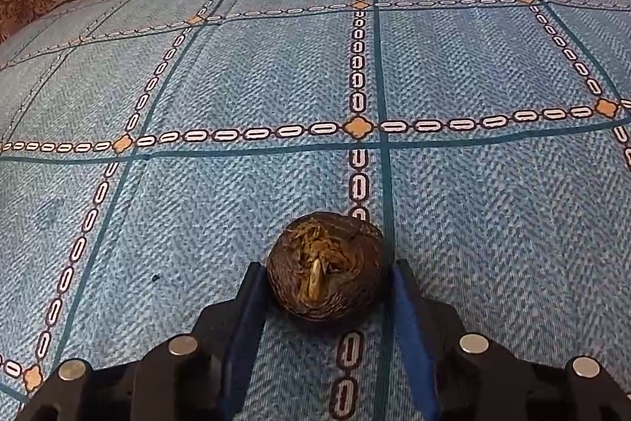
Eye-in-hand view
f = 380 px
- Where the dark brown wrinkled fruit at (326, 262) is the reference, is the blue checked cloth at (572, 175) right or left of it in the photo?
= right
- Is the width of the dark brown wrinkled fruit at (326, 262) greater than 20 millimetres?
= yes
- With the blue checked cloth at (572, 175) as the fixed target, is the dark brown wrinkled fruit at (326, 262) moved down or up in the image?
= up
